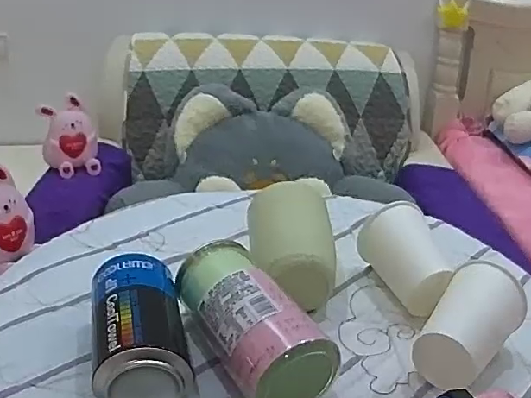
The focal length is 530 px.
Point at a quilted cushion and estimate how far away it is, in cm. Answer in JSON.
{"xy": [366, 79], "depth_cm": 116.6}
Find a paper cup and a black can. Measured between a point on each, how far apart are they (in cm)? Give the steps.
Paper cup: at (399, 247), depth: about 43.6 cm
Black can: at (140, 375), depth: about 31.8 cm
Difference in the image plane: about 22.1 cm
Depth difference = 43.6 - 31.8 = 11.8 cm
Total distance = sqrt(difference in the image plane^2 + depth difference^2) = sqrt(22.1^2 + 11.8^2) = 25.1 cm
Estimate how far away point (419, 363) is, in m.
0.36
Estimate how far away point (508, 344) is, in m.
0.39
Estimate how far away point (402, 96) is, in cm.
115.9
